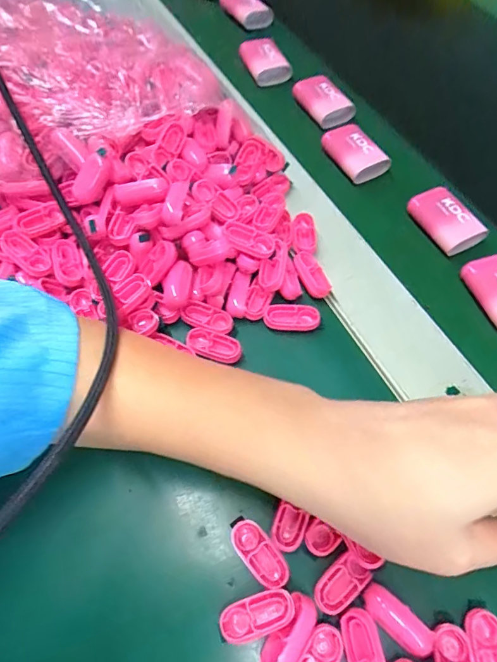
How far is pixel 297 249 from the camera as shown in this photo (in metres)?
0.29

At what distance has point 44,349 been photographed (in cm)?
18.1

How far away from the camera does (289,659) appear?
0.620 ft

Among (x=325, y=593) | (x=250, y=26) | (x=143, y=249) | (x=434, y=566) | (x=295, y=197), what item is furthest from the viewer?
(x=250, y=26)

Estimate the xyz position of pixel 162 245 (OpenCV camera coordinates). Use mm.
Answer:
(-53, -53, 268)

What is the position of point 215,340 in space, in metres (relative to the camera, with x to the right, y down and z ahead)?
(-0.020, 0.006, 0.265)

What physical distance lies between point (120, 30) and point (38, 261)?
20.0 centimetres

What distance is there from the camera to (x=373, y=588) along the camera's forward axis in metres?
0.20

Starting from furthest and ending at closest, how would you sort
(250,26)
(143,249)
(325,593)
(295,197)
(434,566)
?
(250,26) > (295,197) > (143,249) > (325,593) > (434,566)

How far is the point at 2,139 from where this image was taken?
0.27 meters

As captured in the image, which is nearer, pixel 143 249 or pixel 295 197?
pixel 143 249

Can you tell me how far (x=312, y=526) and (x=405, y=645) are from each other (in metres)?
0.06

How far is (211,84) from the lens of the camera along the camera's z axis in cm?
30.7

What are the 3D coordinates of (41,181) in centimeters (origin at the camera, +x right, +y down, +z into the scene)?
(-13.2, -9.6, 27.9)

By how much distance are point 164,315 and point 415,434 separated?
16.3cm

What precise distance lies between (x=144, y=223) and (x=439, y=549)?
0.22 meters

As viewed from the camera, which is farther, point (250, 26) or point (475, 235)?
point (250, 26)

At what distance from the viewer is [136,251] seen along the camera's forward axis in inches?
10.56

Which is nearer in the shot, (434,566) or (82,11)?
(434,566)

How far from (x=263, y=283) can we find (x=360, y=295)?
0.07 meters

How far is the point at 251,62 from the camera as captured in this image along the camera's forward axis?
15.56 inches

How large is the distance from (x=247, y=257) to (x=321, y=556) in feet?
0.56

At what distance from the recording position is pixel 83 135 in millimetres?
267
